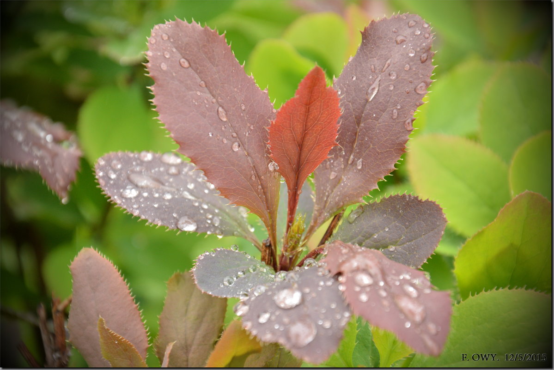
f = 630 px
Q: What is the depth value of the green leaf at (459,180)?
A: Approx. 4.6 inches.
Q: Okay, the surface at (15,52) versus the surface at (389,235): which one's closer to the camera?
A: The surface at (389,235).
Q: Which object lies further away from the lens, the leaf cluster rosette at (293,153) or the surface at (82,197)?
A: The surface at (82,197).
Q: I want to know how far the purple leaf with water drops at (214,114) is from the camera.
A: Approx. 3.5 inches.
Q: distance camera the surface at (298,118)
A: Approx. 3.3 inches.
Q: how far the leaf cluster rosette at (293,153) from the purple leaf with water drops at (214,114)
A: Approx. 0.5 inches.
